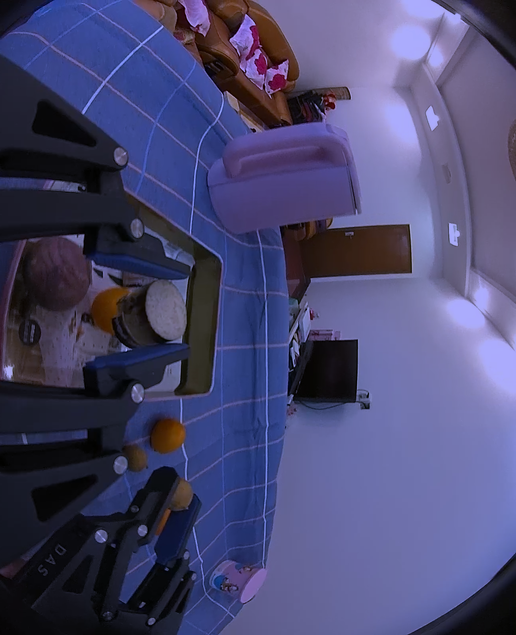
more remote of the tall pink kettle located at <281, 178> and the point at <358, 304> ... point at <358, 304>
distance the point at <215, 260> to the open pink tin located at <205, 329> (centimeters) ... 8
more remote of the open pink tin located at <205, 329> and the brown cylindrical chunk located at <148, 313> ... open pink tin
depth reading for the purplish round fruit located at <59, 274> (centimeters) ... 10
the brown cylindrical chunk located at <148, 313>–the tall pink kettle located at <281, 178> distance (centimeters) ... 27
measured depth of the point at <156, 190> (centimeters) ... 23
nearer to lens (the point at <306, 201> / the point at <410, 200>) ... point at <306, 201>
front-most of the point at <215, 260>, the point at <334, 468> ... point at <215, 260>
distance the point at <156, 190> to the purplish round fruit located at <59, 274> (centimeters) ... 17
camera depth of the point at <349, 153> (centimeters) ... 22
